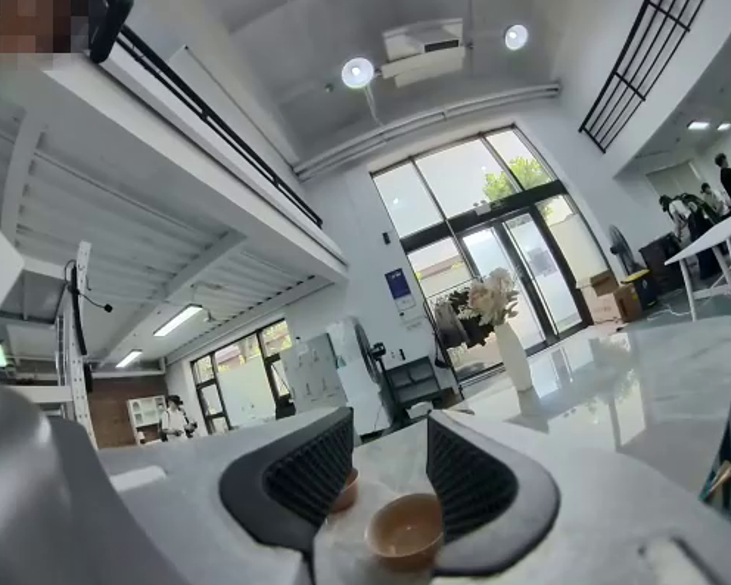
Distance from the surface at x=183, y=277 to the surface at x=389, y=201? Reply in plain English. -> The vector from the surface at x=389, y=201 to the surface at x=183, y=277 has a length of 3.53 m.
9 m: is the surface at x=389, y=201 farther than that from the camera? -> no
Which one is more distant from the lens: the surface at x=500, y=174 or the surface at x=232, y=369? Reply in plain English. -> Between the surface at x=500, y=174 and the surface at x=232, y=369, the one lying at greater depth is the surface at x=232, y=369.
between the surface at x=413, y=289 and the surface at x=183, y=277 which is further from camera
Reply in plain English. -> In terms of distance to the camera, between the surface at x=413, y=289 and the surface at x=183, y=277 the larger belongs to the surface at x=413, y=289.
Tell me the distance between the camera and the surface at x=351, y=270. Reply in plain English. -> The surface at x=351, y=270 lies at roughly 3.77 m from the camera.
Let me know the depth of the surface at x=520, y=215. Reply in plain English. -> Relative to the camera, the surface at x=520, y=215 sits at a depth of 3.39 m.
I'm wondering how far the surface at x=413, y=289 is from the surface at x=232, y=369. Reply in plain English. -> Between the surface at x=232, y=369 and the surface at x=413, y=289, the distance is 4.19 m.
